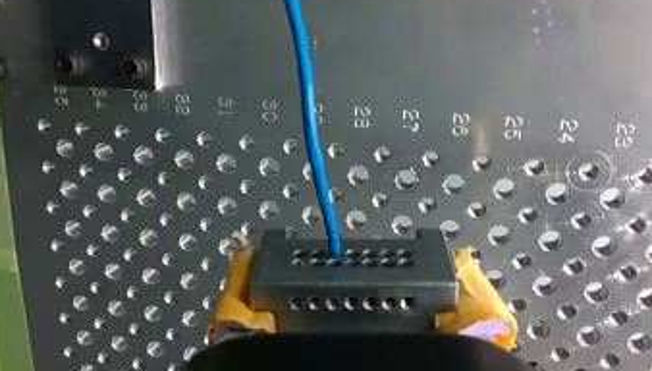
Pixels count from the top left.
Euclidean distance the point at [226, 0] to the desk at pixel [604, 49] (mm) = 147
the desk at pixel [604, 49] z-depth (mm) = 210
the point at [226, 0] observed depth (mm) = 239
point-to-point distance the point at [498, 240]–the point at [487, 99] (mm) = 59
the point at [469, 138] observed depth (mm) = 230
